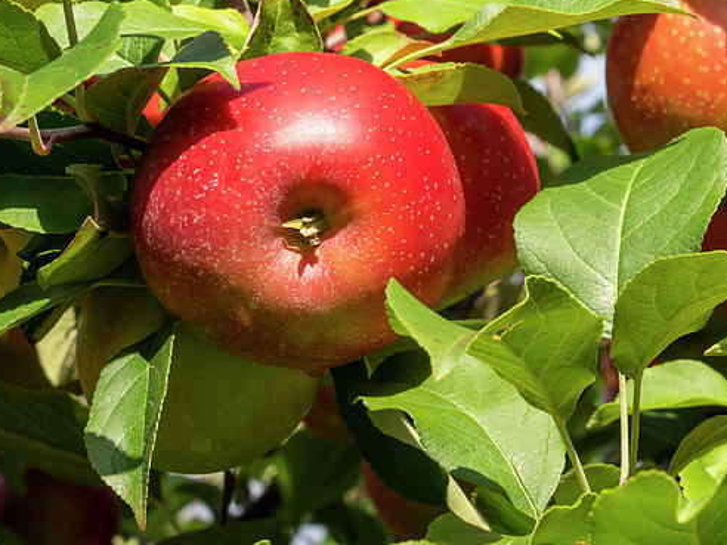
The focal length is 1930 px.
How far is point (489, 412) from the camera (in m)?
0.483
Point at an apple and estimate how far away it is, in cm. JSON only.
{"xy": [294, 207], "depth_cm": 47.3}
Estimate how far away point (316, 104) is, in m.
0.477
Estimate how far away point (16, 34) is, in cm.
46.5
